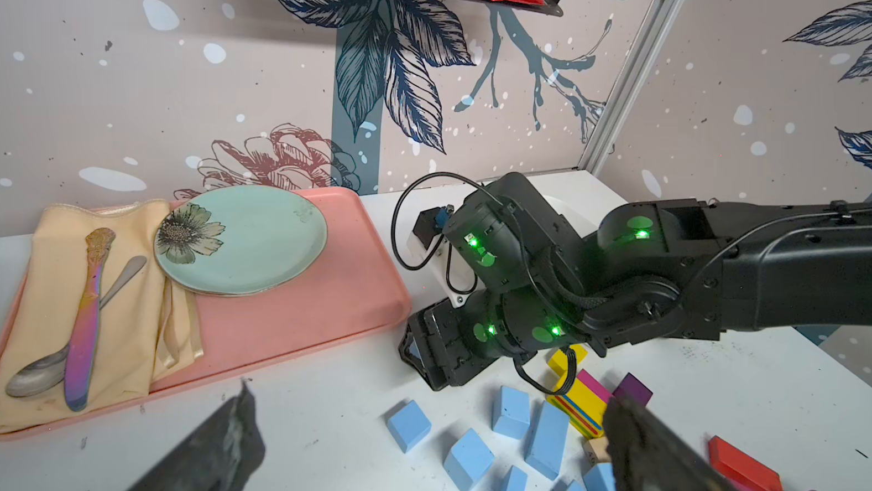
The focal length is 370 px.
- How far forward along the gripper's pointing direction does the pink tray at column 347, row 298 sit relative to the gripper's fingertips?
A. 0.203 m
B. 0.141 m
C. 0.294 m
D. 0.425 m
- C
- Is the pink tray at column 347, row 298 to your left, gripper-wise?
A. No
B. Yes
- B
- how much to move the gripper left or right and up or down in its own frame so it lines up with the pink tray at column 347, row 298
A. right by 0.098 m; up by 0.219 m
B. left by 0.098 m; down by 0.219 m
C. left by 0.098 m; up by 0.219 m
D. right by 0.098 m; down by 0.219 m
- B
